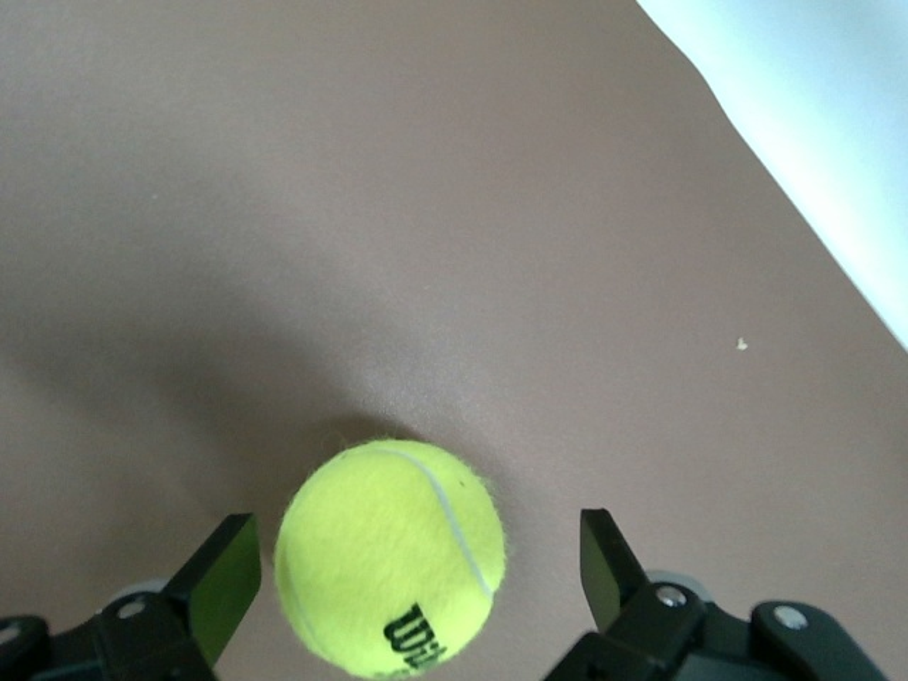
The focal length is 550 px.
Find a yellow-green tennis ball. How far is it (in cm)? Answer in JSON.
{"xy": [390, 555], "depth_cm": 13.1}
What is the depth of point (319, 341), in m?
0.188
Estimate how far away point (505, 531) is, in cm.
19.9
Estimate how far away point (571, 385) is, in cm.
20.9
